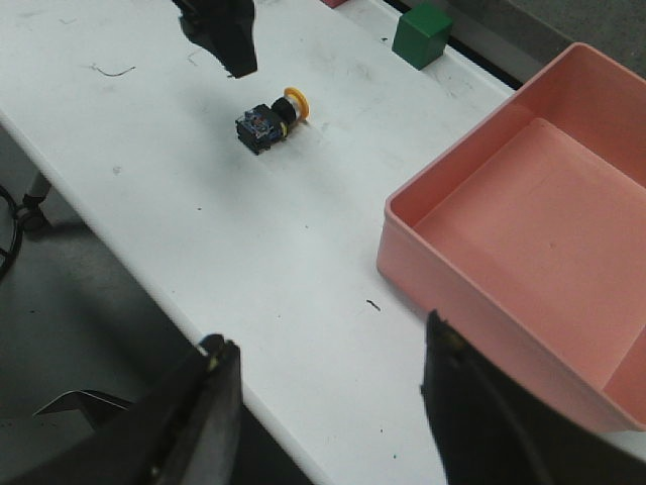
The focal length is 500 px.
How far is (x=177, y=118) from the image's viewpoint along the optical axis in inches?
21.39

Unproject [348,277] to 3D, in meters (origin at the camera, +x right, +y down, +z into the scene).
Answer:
(0.027, 0.044, 0.467)

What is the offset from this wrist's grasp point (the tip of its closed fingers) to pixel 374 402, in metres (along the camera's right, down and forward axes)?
(0.042, 0.110, 0.294)

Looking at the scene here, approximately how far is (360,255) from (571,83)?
0.981 feet

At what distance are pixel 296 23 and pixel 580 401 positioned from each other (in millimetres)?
529

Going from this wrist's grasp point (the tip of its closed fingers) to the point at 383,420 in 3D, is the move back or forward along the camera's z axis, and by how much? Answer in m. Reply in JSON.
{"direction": "forward", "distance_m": 0.288}

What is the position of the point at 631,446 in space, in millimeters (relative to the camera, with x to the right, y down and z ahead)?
(257, 178, 413)

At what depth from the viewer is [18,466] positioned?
0.640 m

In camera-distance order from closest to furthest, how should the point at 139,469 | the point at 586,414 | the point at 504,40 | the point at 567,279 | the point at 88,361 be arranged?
the point at 139,469
the point at 586,414
the point at 567,279
the point at 504,40
the point at 88,361

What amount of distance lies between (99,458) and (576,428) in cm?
6.7

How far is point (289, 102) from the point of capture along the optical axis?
53.1 cm

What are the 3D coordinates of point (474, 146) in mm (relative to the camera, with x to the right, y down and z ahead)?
(145, -79, 466)

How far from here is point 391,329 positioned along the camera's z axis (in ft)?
1.459

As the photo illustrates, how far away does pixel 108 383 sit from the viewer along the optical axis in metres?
1.156

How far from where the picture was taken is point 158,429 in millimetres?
74

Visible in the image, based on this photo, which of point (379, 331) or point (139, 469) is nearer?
point (139, 469)

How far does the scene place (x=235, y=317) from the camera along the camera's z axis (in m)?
0.436

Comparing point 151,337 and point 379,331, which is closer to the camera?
point 379,331

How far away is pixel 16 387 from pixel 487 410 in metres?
1.314

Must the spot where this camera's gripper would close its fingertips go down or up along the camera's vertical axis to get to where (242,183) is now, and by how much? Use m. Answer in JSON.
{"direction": "up", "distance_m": 0.080}

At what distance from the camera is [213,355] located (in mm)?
98

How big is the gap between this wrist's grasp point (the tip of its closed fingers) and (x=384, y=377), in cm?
32.4

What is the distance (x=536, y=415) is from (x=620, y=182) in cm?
56.7

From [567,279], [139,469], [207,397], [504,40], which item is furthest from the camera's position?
[504,40]

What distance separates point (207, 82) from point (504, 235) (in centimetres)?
36.8

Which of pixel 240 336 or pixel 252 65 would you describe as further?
pixel 240 336

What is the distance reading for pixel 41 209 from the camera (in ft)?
4.462
